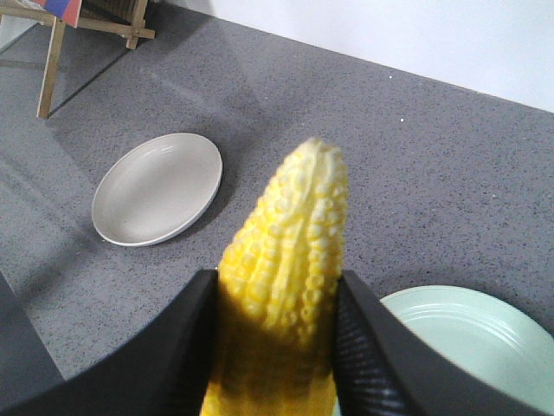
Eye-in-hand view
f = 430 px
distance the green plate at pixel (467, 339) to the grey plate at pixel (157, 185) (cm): 43.7
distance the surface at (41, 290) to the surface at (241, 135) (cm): 34.2
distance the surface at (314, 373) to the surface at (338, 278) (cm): 2.3
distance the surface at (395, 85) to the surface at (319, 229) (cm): 54.4
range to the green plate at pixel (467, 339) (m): 0.372
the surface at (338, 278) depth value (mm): 109
